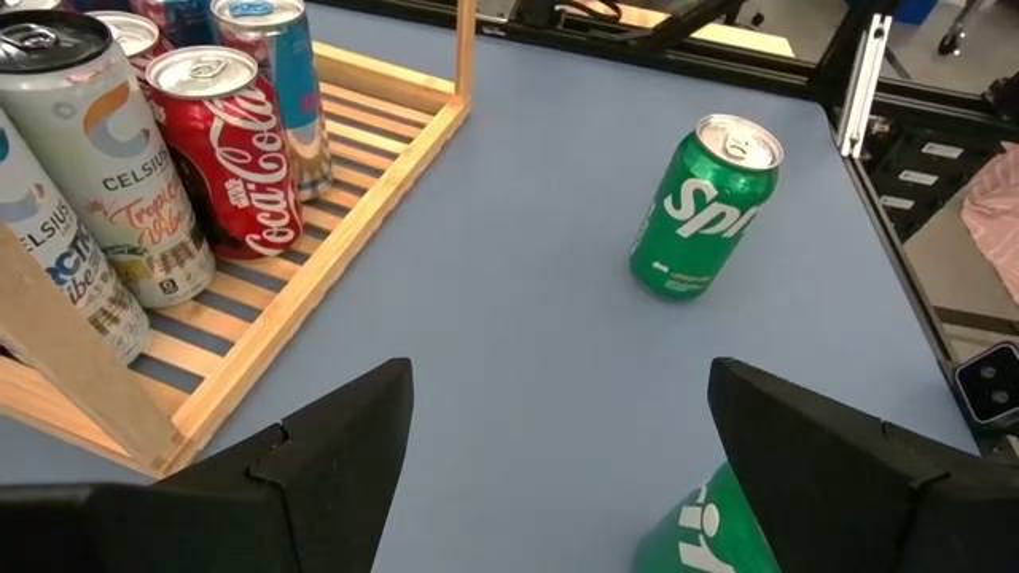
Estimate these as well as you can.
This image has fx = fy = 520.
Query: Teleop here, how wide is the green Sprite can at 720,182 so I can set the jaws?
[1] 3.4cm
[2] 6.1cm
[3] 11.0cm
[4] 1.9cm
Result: 2
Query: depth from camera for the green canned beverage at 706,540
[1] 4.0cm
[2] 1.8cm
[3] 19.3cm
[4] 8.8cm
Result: 3
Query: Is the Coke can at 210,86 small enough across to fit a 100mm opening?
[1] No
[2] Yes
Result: 2
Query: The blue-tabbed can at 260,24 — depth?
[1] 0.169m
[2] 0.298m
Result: 2
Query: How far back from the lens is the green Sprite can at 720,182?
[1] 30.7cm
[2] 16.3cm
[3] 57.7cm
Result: 1
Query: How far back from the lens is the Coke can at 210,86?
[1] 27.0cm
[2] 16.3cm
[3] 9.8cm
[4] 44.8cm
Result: 1
